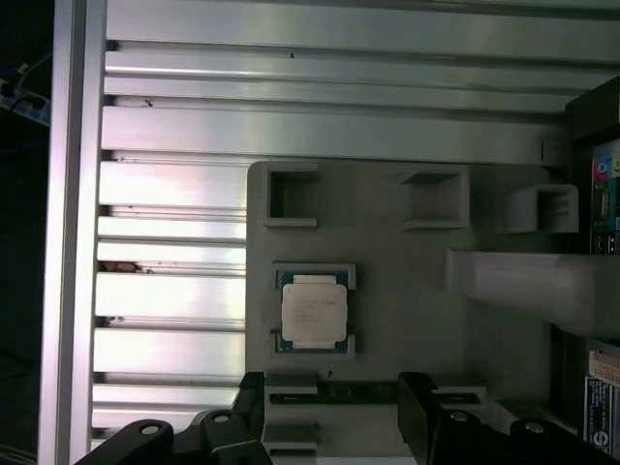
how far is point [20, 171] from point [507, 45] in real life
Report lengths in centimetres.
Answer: roughly 122.8 centimeters
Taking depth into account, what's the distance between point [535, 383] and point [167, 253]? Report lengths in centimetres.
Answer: roughly 27.8 centimeters
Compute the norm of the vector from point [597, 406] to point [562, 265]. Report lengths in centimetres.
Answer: roughly 18.6 centimeters
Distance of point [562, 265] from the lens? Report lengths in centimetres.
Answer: roughly 14.3 centimeters
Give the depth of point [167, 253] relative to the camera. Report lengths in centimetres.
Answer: roughly 27.3 centimeters
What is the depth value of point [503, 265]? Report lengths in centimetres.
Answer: roughly 19.5 centimeters
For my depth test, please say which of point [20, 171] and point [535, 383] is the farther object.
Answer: point [20, 171]
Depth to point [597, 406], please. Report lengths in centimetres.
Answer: roughly 25.9 centimeters
